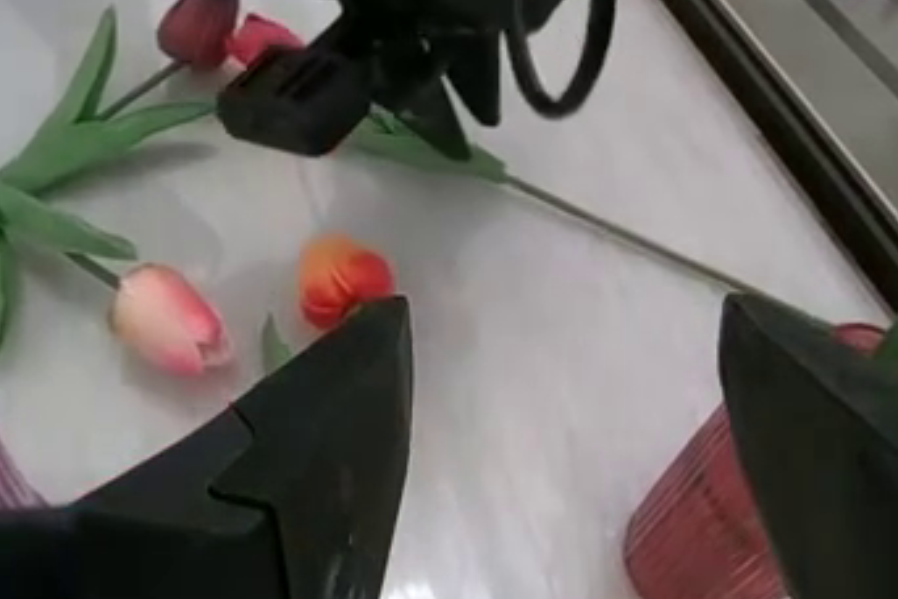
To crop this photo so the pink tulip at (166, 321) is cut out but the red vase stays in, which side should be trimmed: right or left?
Left
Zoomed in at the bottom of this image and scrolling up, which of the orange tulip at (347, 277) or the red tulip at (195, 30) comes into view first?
The orange tulip
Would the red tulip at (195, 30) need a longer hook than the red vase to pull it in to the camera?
Yes
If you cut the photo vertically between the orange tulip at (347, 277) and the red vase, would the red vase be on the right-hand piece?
Yes
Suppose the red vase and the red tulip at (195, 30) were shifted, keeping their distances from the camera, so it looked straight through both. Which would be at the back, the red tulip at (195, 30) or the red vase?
The red tulip
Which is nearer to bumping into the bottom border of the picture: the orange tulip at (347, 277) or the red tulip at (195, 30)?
The orange tulip
